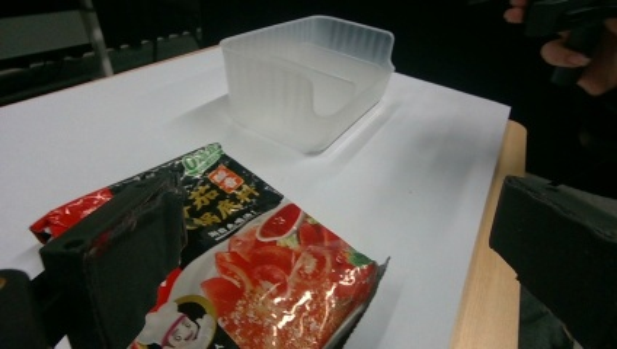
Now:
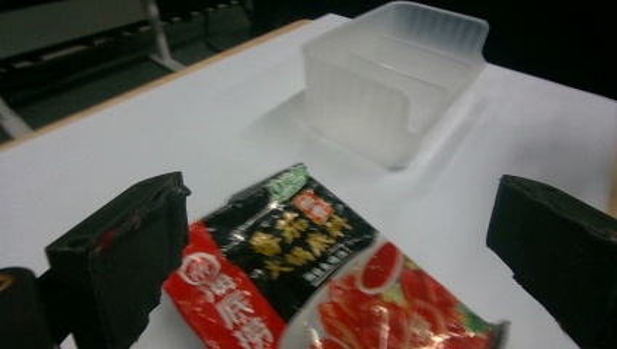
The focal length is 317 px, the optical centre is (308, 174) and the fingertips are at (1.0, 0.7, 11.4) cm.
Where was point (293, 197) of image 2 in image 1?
[206, 171]
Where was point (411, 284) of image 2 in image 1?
[306, 233]
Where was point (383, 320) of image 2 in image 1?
[274, 259]
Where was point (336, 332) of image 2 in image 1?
[229, 272]
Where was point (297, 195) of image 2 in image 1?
[210, 170]
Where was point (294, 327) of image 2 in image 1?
[188, 271]
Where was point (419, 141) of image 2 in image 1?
[332, 128]
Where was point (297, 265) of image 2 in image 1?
[202, 225]
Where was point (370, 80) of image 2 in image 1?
[278, 66]
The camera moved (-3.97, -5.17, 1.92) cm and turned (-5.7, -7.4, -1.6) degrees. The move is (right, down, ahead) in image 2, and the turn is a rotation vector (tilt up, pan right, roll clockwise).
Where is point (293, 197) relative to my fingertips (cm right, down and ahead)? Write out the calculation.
In image 1: (206, 171)
Lens distortion: small
With the camera's turn undone = (206, 171) rotated by (5.7, 7.4, 1.6) degrees = (250, 138)
Parallax in y = 138 − 197 = -59 px
Pixels from centre = 138 − 174 = -36 px
Depth = (focal length × move down − pixels from centre × move ahead) / parallax = (317 × (-5.17) − (-36) × 1.92) / (-59) = (-1638.89 − (-69.12)) / (-59) = -1569.77 / (-59) = 26.6 cm
Right of the camera = (x − centre x) × depth / focal length = (293 − 308) × 26.6 / 317 = -1.3 cm
Down from the camera = (y − centre y) × depth / focal length = (197 − 174) × 26.6 / 317 = 1.9 cm
Offset = (right, down, depth) − fingertips = (-1.3, 1.9, 26.6) − (1.0, 0.7, 11.4) = (-2.3, 1.2, 15.2) cm
Between the fingers? no
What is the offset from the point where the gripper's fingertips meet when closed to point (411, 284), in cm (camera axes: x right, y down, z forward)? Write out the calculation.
In image 1: (306, 233)
Lens distortion: small
With the camera's turn undone = (306, 233) rotated by (5.7, 7.4, 1.6) degrees = (346, 202)
Parallax in y = 202 − 284 = -82 px
Pixels from centre = 202 − 174 = 28 px
Depth = (focal length × move down − pixels from centre × move ahead) / parallax = (317 × (-5.17) − 28 × 1.92) / (-82) = (-1638.89 − 53.76) / (-82) = -1692.65 / (-82) = 20.6 cm
Right of the camera = (x − centre x) × depth / focal length = (411 − 308) × 20.6 / 317 = 6.7 cm
Down from the camera = (y − centre y) × depth / focal length = (284 − 174) × 20.6 / 317 = 7.1 cm
Offset = (right, down, depth) − fingertips = (6.7, 7.1, 20.6) − (1.0, 0.7, 11.4) = (5.7, 6.4, 9.2) cm
Between the fingers? no
